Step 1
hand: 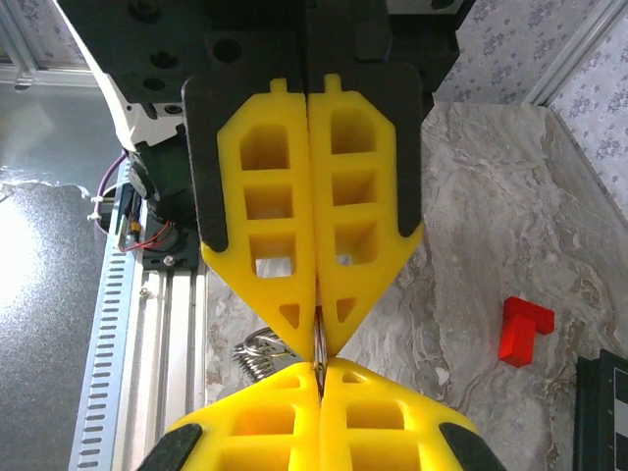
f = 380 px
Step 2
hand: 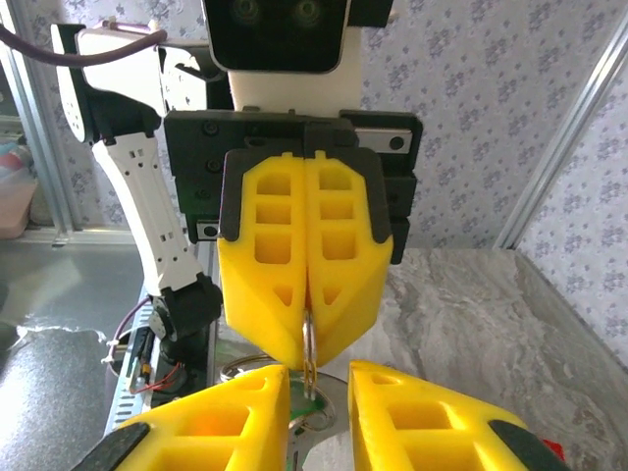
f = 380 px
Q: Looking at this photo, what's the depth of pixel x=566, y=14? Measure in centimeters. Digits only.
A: 68.2
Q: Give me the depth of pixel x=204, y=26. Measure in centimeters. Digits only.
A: 60.4
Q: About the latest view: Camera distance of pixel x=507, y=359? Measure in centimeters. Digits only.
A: 66.6
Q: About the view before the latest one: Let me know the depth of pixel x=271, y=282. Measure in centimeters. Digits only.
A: 8.7
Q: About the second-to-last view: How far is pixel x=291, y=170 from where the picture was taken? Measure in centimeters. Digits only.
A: 8.4
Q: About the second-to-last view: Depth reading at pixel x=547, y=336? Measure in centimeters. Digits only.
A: 53.7
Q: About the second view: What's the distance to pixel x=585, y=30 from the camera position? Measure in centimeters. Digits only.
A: 70.3
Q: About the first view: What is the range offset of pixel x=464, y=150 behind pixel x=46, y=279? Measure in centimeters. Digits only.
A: 24.4
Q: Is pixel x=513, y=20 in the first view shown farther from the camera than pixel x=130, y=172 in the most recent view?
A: yes
